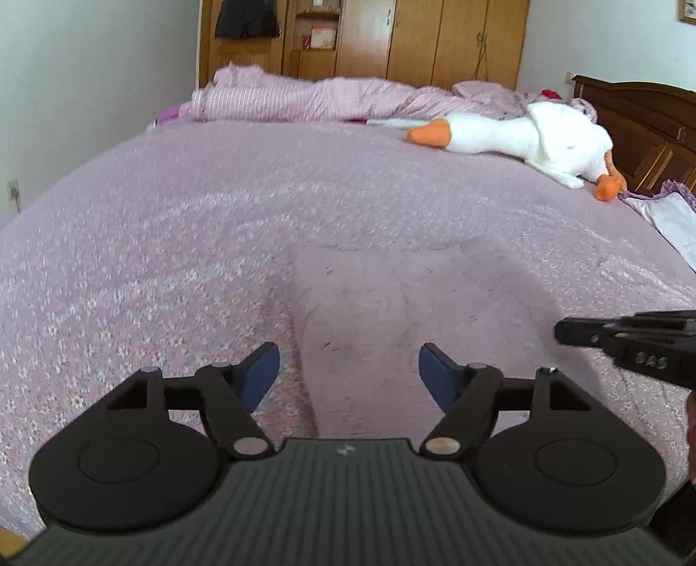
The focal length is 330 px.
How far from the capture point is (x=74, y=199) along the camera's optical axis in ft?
1.381

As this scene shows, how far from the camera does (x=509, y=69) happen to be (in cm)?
230.1

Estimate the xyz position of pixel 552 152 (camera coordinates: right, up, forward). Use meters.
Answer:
(0.647, 0.400, 0.841)

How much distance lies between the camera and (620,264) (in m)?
0.452

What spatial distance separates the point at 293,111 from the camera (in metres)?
0.905

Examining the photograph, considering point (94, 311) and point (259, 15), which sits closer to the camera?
point (94, 311)

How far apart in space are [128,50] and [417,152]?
2419mm

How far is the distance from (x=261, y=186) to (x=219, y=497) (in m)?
0.495

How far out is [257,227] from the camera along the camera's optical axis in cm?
39.4

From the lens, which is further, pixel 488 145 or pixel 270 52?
pixel 270 52

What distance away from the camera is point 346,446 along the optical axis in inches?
2.44

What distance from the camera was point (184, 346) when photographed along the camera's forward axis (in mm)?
239

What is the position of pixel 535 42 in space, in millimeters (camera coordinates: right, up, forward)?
(1623, 2050, 1946)

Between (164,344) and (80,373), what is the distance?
0.083m

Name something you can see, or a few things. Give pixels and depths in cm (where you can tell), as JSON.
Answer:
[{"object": "dark headboard", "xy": [643, 117]}, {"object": "pale pink knitted garment", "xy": [391, 304]}, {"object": "rumpled pink checked quilt", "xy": [304, 98], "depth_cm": 90.3}, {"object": "pink floral bedspread", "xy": [152, 270], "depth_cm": 30.6}, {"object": "white plush goose", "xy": [522, 135], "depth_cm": 85.6}]

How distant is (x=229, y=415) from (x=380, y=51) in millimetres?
2930

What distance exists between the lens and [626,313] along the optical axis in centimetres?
33.7

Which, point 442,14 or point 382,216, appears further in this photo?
point 442,14
